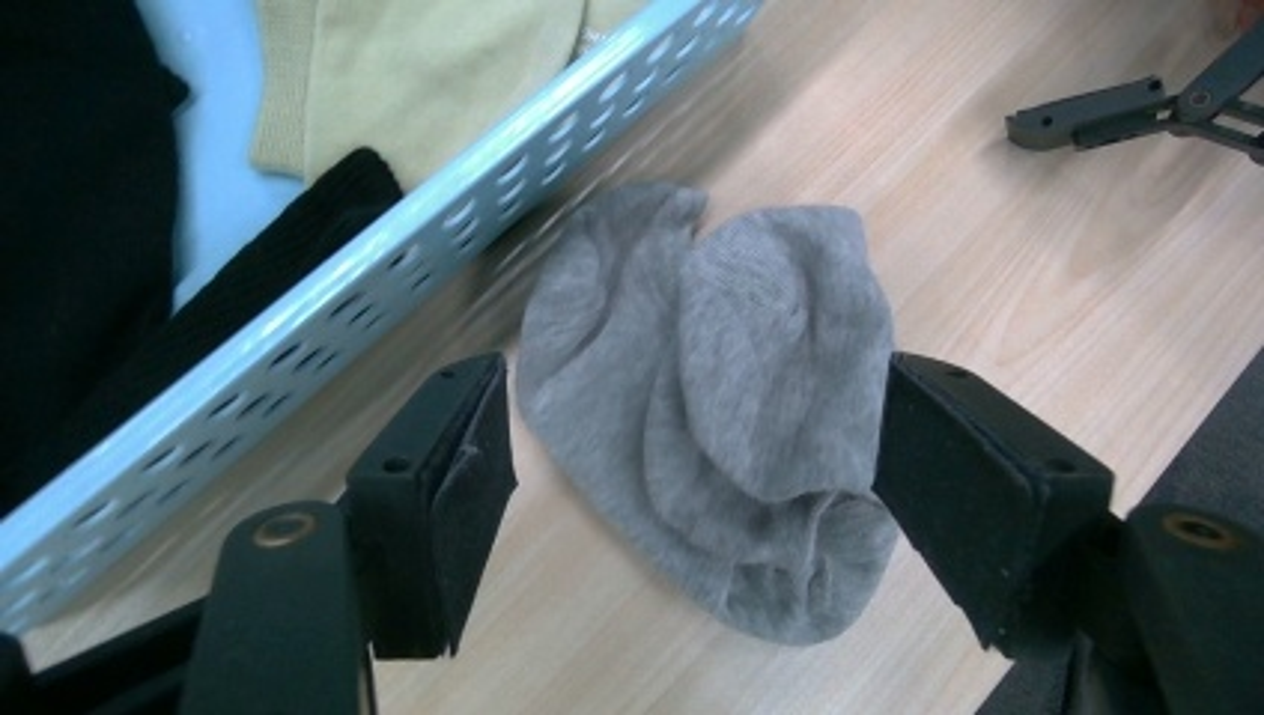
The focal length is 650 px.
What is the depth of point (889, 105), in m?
0.218
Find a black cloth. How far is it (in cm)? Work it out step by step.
Position in the image: (353, 195)
Edge pixels: (18, 468), (387, 166)
Size in pixels = √((387 - 18)² + (468 - 166)²) = 477 px
Physical size ≈ 11.3 cm
Depth = focal length · physical size / size in pixels = 650 · 11.3 / 477 = 15.4 cm
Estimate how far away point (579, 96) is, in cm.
11.3
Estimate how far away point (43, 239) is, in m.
0.161
